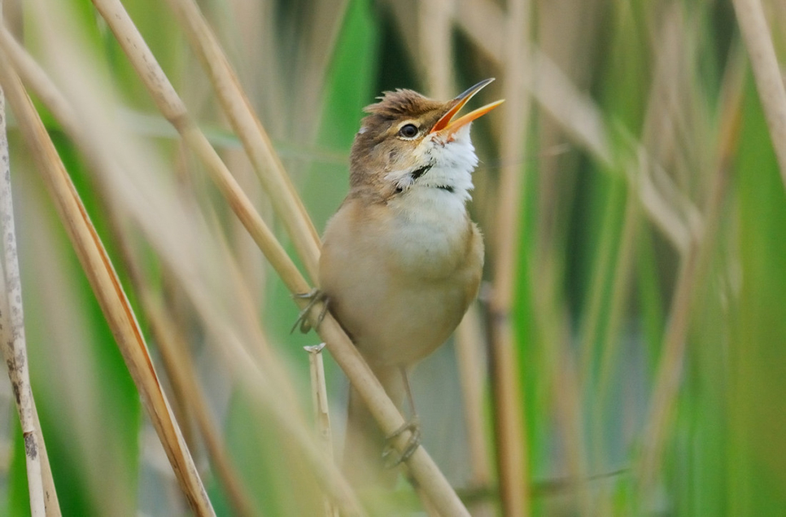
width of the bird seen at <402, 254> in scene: 4.6 centimetres
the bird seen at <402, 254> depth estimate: 36.1 centimetres
